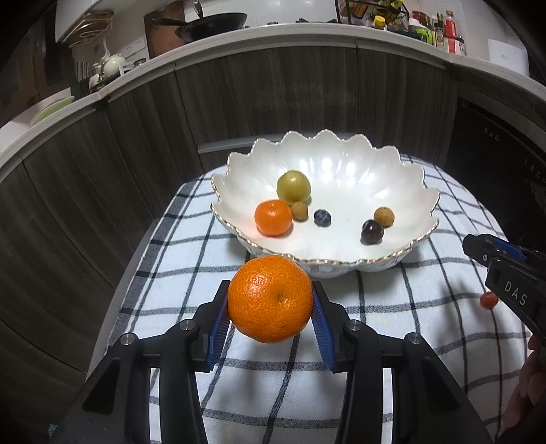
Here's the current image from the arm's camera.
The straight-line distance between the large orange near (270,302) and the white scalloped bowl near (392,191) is 0.27 metres.
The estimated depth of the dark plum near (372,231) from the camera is 0.21 metres.
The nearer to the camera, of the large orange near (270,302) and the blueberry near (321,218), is the large orange.
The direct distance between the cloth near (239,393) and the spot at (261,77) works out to 0.73 metres.
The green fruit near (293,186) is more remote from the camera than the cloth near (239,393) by 0.13 metres.
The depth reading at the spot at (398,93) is 0.48 metres.
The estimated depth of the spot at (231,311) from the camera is 0.09 metres.
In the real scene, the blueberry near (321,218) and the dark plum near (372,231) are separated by 0.06 metres, point to point.
